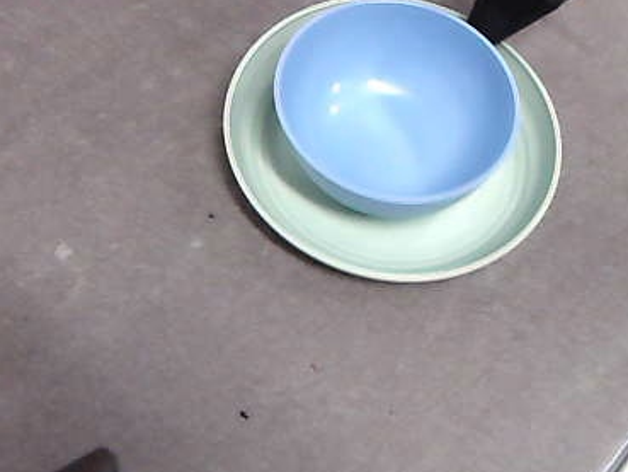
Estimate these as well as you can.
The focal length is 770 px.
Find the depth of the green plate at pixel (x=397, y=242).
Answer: 44.0 cm.
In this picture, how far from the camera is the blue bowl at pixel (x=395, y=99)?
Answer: 50.3 cm.
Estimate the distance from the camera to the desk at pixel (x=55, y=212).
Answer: 45.2 cm.
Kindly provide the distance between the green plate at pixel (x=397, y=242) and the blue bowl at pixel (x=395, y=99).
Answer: 11.2 cm.
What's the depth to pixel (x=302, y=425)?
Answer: 38.7 cm.
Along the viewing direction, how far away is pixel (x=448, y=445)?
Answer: 38.3 cm.
